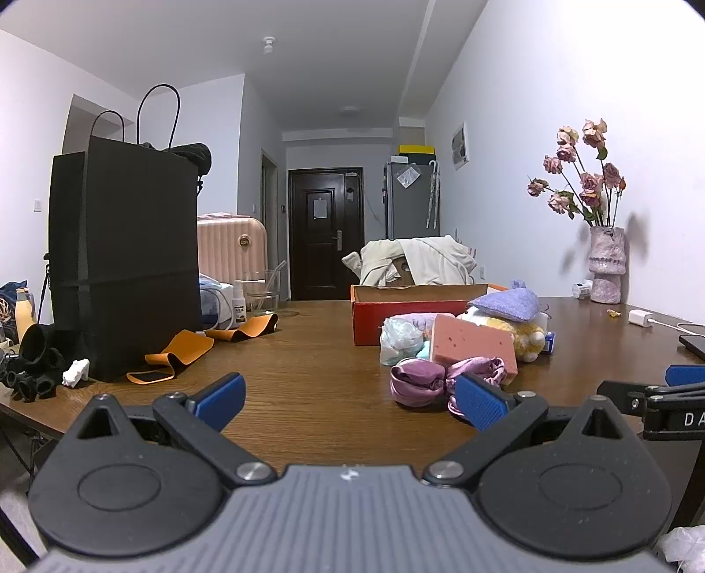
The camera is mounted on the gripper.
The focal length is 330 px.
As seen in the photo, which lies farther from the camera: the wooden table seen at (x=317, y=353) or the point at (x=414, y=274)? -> the point at (x=414, y=274)
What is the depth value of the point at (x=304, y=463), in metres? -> 0.223m
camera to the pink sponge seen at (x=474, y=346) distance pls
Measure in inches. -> 13.5in
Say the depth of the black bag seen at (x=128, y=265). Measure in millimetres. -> 376mm
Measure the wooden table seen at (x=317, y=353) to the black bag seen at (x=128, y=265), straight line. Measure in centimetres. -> 30.6cm
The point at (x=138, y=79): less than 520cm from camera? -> yes
